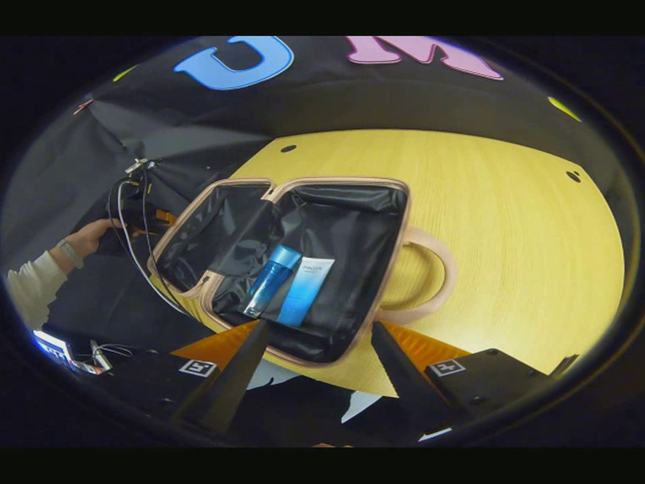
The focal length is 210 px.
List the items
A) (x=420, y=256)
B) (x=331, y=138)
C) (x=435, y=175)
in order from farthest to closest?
(x=331, y=138) → (x=435, y=175) → (x=420, y=256)

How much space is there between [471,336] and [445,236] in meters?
0.188

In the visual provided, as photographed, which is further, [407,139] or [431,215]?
[407,139]

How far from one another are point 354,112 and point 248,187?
427 mm

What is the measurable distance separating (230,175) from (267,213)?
486 millimetres

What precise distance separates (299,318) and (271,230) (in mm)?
172

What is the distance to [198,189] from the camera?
634mm

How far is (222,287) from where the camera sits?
27.4cm

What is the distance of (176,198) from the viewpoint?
590 millimetres

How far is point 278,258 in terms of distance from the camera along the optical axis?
0.978ft

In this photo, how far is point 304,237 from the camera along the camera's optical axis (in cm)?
33.8

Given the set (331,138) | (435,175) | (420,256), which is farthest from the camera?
(331,138)

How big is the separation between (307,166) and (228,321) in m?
0.478

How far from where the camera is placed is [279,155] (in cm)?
61.0

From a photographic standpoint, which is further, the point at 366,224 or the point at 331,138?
the point at 331,138

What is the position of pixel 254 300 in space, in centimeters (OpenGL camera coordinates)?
(-10.0, -9.6, -27.7)

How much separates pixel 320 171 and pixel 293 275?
0.333 metres

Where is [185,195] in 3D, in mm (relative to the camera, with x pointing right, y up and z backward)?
(-509, 214, -609)

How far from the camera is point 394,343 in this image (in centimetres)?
10.5

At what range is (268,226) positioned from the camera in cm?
33.5

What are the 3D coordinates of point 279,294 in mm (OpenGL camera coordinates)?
(-64, -89, -295)

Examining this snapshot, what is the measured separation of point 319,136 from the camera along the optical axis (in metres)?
0.597

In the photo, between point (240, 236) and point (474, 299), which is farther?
point (240, 236)
